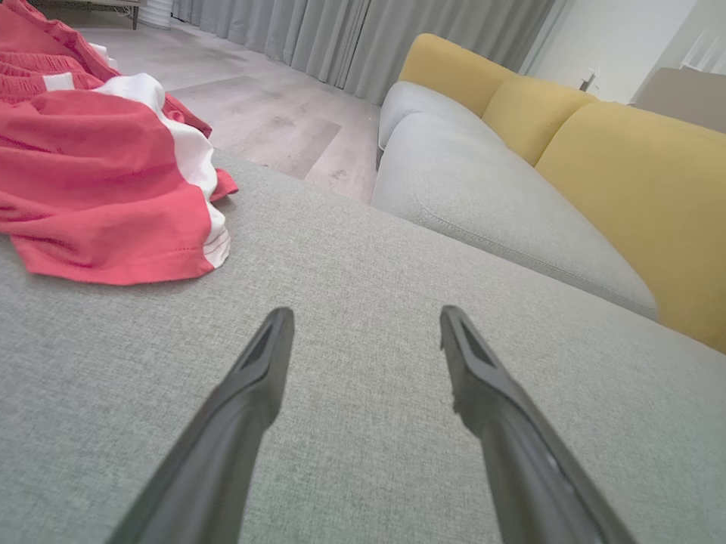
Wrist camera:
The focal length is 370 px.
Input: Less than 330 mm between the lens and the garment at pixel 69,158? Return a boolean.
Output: true
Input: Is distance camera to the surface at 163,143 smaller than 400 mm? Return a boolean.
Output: true
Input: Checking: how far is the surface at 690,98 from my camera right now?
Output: 1325 mm
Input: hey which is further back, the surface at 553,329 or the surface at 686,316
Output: the surface at 686,316
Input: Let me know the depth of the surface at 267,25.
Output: 3293 mm
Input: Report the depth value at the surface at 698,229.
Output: 745 mm
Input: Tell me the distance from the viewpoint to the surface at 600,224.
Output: 1040 mm
